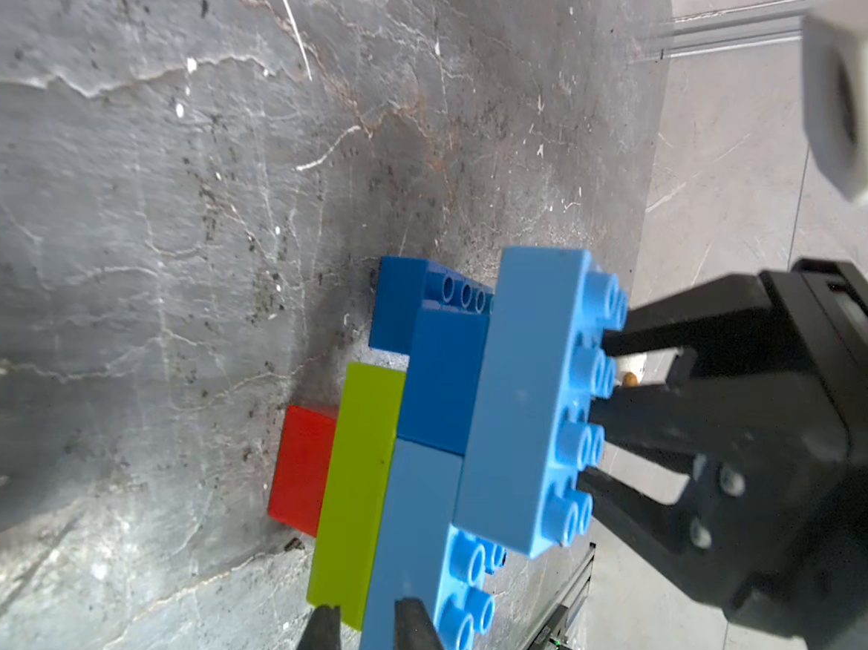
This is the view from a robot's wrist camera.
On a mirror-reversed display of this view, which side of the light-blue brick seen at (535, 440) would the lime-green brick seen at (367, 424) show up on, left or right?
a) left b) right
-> b) right
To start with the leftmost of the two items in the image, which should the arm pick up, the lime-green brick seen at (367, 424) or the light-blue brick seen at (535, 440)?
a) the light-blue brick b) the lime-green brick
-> b) the lime-green brick
